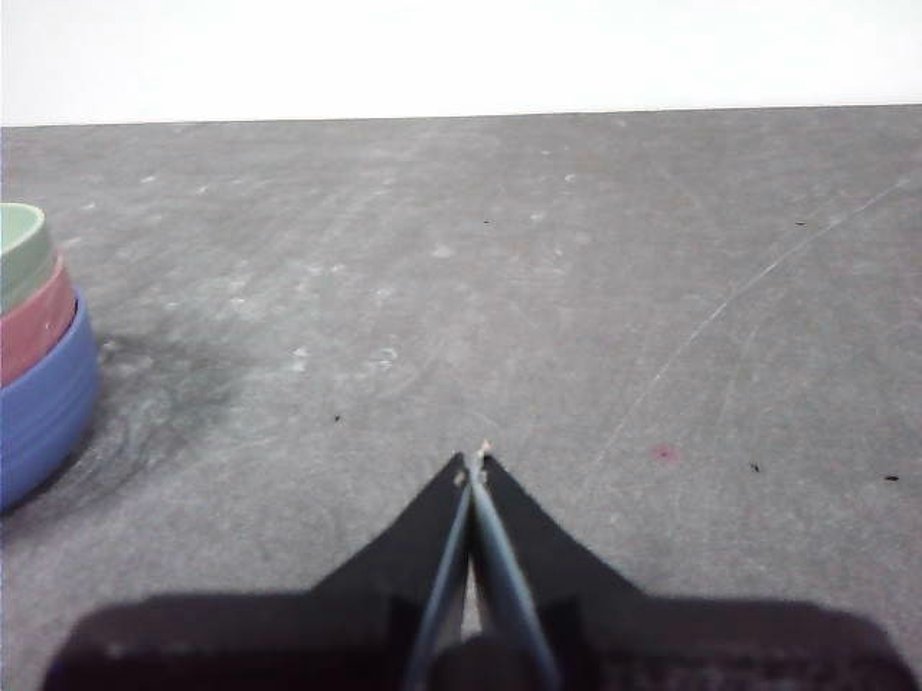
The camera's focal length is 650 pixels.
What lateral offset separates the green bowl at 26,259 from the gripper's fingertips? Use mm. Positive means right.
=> -173
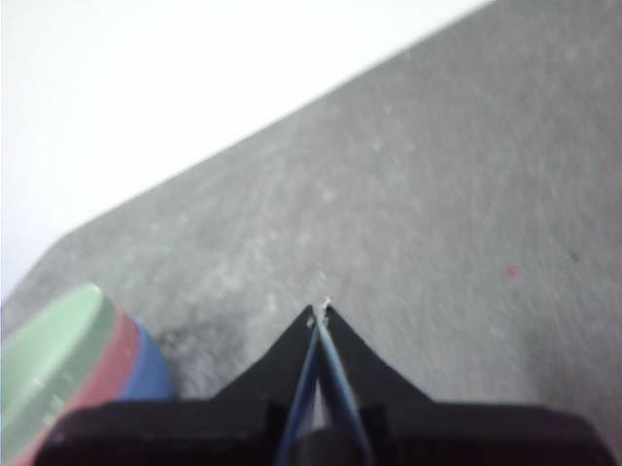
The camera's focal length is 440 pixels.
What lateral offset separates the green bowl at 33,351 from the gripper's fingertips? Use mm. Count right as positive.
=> -236
